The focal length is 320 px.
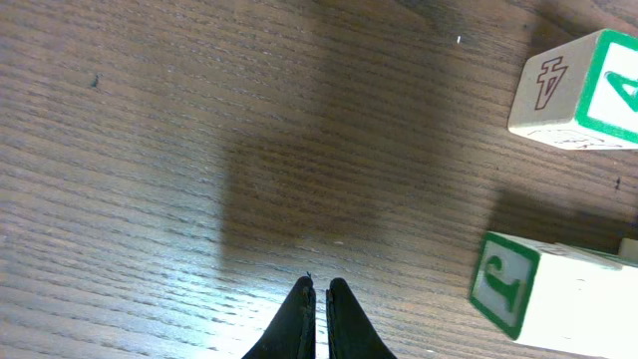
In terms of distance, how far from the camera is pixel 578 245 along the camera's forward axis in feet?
0.43

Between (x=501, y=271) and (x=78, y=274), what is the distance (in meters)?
0.15

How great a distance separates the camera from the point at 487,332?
0.13m

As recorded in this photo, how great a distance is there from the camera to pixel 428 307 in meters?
0.13

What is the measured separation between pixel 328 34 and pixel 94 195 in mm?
98

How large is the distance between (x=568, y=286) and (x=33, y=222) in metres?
0.17

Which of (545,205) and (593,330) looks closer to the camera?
(593,330)

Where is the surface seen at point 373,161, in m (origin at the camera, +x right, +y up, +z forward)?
(0.019, 0.007, 0.119)

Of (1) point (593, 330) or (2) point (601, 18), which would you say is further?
(2) point (601, 18)

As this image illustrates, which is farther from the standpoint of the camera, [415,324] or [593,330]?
[415,324]

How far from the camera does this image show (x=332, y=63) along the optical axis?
0.375ft

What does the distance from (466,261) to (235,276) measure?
8.8cm

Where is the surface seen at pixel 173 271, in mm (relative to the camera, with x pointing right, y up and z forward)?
(-52, -32, 114)

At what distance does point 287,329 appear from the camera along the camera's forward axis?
64 millimetres

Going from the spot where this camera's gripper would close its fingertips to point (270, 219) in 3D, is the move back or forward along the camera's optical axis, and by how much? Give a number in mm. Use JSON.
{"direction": "forward", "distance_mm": 21}

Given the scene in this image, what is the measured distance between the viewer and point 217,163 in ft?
0.37

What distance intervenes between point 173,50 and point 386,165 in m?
0.08

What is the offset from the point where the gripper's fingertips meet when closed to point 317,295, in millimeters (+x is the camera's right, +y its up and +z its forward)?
(0, -9, 25)

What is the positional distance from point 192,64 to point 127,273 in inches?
2.99

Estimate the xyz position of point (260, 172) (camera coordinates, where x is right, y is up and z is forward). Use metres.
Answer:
(-0.021, 0.003, 0.114)

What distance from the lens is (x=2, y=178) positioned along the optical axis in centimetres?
10.5

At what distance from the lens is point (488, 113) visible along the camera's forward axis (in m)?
0.12

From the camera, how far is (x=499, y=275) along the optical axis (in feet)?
0.37

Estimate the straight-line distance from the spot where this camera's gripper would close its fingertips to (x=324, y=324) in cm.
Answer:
3.3

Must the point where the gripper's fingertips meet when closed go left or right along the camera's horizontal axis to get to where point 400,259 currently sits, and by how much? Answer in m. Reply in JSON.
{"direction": "right", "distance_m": 0.031}
